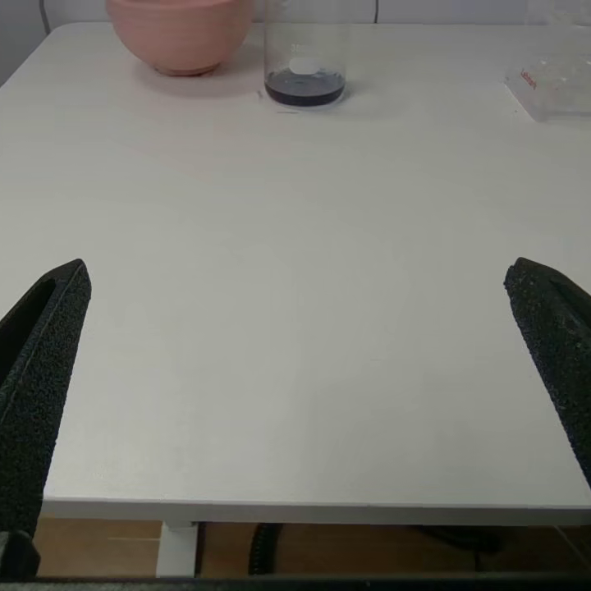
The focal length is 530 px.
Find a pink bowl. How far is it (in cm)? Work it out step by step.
Position in the image: (183, 34)
Edge pixels: (120, 37), (244, 37)
Span in the image = 244 − 120 = 124 px
Physical span ≈ 11.4 cm
Distance = focal length × physical span / span in the image = 530 × 11.4 / 124 = 48.7 cm
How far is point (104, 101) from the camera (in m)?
0.483
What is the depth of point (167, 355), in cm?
27.4
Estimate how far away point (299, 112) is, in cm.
46.1
